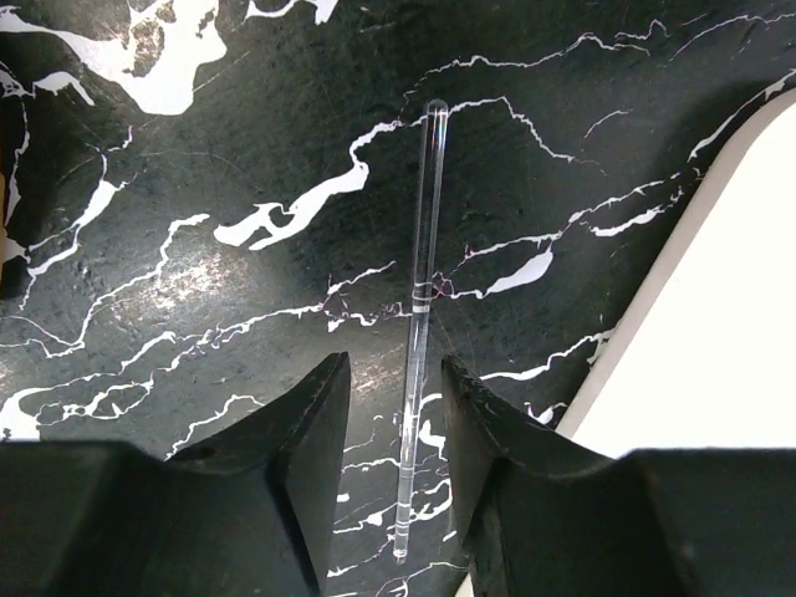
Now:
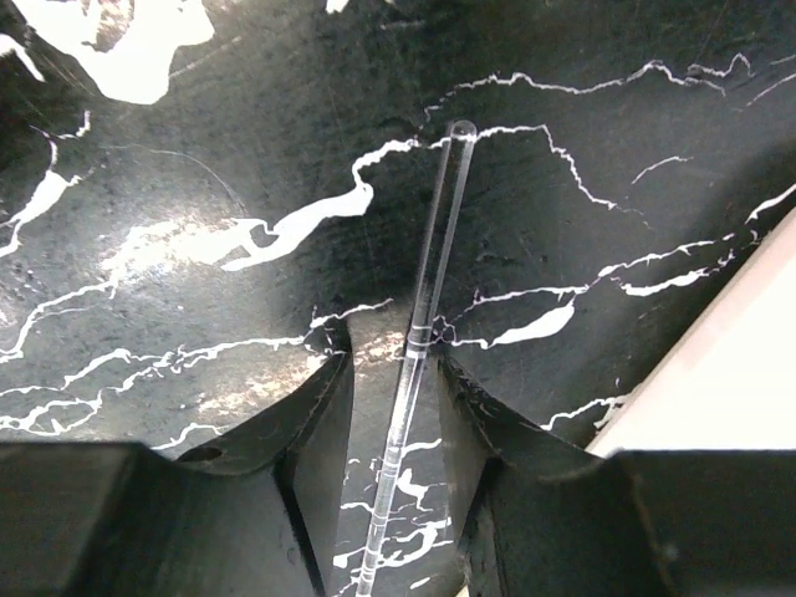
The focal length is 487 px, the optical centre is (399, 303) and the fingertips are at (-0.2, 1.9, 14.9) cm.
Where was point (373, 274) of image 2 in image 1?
[376, 240]
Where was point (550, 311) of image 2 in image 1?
[532, 258]
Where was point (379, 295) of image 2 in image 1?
[384, 259]
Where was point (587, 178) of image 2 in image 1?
[546, 137]
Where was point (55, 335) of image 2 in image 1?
[111, 324]
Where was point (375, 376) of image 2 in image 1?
[387, 332]
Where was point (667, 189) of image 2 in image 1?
[615, 140]
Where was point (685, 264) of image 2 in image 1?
[642, 203]
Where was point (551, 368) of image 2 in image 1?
[541, 311]
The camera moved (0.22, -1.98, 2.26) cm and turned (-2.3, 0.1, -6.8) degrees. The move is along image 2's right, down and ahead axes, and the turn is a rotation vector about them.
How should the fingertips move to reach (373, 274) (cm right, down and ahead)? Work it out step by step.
Match in image 1: (376, 240)
Lens distortion: small
With the camera's turn undone = (376, 240) rotated by (2.3, -0.1, 6.8) degrees = (384, 218)
Disparity in y = 218 - 274 = -56 px
Pixels from centre = 218 - 303 = -85 px
Depth = (focal length * move down - pixels from centre * move ahead) / disparity = (487 * (-1.98) - (-85) * 2.26) / (-56) = (-964.26 - (-192.1)) / (-56) = -772.16 / (-56) = 13.8 cm
Right of the camera = (x - centre x) * depth / focal length = (373 - 399) * 13.8 / 487 = -0.7 cm
Down from the camera = (y - centre y) * depth / focal length = (274 - 303) * 13.8 / 487 = -0.8 cm
Offset = (right, down, depth) - fingertips = (-0.7, -0.8, 13.8) - (-0.2, 1.9, 14.9) = (-0.5, -2.7, -1.1) cm
Is that point where the fingertips would close? no
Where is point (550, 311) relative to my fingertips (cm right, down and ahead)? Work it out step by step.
Match in image 1: (532, 258)
Lens distortion: small
With the camera's turn undone = (532, 258) rotated by (2.3, -0.1, 6.8) degrees = (537, 254)
Disparity in y = 254 - 311 = -57 px
Pixels from centre = 254 - 303 = -49 px
Depth = (focal length * move down - pixels from centre * move ahead) / disparity = (487 * (-1.98) - (-49) * 2.26) / (-57) = (-964.26 - (-110.74)) / (-57) = -853.52 / (-57) = 15.0 cm
Right of the camera = (x - centre x) * depth / focal length = (550 - 399) * 15.0 / 487 = 4.7 cm
Down from the camera = (y - centre y) * depth / focal length = (311 - 303) * 15.0 / 487 = 0.2 cm
Offset = (right, down, depth) - fingertips = (4.7, 0.2, 15.0) - (-0.2, 1.9, 14.9) = (4.9, -1.7, 0.1) cm
Is that point where the fingertips would close? maybe
